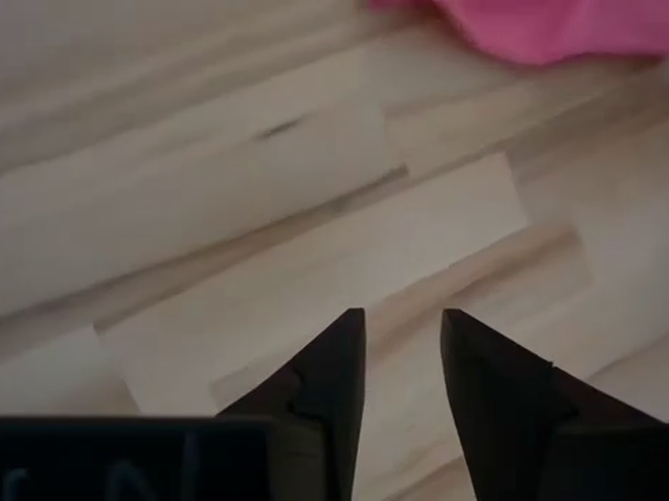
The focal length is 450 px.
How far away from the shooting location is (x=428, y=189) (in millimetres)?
218

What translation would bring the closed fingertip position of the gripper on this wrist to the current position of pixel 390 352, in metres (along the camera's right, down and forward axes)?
(0.011, 0.030, 0.110)

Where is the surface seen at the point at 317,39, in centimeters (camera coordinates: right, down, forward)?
(-0.8, -9.5, 20.5)

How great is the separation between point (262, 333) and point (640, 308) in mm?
210

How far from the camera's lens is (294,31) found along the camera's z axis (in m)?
0.203

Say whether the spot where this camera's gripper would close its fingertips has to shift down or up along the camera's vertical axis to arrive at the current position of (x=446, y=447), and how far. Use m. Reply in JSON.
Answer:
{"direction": "down", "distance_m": 0.081}

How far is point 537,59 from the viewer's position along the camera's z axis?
21.6 centimetres

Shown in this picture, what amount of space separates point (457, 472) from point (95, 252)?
0.202 m

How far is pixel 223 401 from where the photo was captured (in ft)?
0.673

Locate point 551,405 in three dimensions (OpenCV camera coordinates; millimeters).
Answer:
(30, 21, 60)

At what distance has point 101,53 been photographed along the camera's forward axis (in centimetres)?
18.9

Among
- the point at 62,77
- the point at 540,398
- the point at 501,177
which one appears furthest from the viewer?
the point at 501,177

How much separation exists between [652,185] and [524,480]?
247mm

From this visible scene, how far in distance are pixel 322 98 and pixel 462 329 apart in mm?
147

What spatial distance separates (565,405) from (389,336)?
0.160 metres

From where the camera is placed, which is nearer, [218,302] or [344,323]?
[344,323]

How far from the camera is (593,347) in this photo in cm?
24.1

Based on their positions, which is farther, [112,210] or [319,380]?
[112,210]

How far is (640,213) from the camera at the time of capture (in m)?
0.242

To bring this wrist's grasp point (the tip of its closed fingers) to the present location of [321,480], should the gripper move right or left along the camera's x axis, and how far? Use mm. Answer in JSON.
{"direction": "left", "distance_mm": 19}

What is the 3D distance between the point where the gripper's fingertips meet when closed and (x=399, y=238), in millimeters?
112

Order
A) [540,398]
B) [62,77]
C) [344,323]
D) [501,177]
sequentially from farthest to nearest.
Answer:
[501,177], [62,77], [344,323], [540,398]

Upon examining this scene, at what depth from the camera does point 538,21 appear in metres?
0.215

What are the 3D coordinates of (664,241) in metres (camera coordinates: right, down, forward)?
(0.189, -0.005, 0.246)

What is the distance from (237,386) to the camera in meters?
0.206

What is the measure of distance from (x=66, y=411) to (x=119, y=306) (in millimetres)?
48

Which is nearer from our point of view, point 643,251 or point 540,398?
point 540,398
